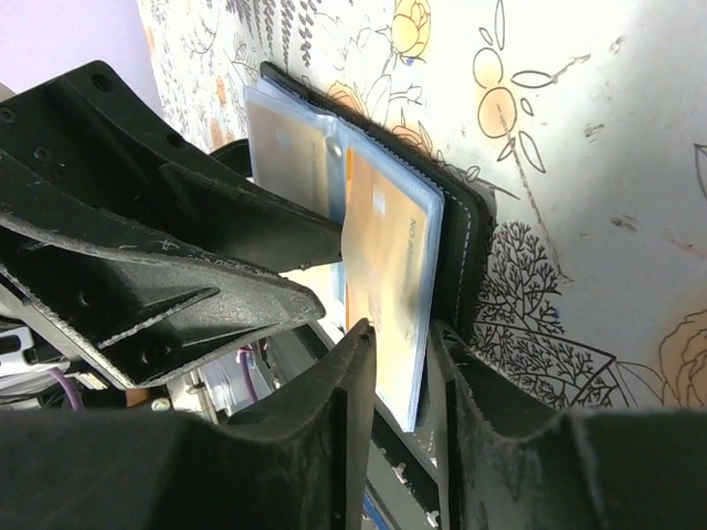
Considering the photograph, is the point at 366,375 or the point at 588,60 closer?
the point at 588,60

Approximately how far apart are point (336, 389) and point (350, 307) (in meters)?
0.110

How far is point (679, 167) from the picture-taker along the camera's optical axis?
0.238ft

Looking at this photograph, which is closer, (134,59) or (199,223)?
(199,223)

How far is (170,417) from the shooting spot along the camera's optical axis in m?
0.035

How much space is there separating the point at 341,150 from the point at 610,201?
0.102m

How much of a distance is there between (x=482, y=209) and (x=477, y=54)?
0.036 meters

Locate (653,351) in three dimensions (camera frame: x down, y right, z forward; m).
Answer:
(0.017, 0.058, 0.086)

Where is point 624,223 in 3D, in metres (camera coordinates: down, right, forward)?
(-0.008, 0.051, 0.084)

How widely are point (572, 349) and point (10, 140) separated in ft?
0.617

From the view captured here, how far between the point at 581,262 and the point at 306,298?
0.297ft

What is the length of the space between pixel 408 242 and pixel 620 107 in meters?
0.070

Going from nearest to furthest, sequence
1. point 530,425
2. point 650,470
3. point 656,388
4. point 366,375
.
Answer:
point 650,470 < point 530,425 < point 656,388 < point 366,375

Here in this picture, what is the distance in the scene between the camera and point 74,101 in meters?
0.185

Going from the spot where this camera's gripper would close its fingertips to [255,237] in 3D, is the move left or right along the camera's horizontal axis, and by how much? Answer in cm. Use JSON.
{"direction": "left", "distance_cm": 5.4}

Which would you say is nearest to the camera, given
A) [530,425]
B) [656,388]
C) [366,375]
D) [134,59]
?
[530,425]

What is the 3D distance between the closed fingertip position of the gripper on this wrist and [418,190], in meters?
0.045

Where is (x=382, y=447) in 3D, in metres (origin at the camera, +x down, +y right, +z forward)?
(0.090, 0.015, 0.234)

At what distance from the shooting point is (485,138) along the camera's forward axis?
11.2 cm

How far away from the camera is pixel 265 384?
454mm

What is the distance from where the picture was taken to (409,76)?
0.133 meters

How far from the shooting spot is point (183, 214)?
0.203 metres

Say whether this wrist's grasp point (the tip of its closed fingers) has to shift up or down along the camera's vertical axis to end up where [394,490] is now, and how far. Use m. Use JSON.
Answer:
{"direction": "down", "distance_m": 0.092}

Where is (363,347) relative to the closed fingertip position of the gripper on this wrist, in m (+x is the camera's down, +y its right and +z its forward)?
(0.000, -0.013, -0.030)

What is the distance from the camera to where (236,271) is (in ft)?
0.517

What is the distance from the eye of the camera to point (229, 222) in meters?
0.198

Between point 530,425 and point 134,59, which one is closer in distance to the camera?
point 530,425
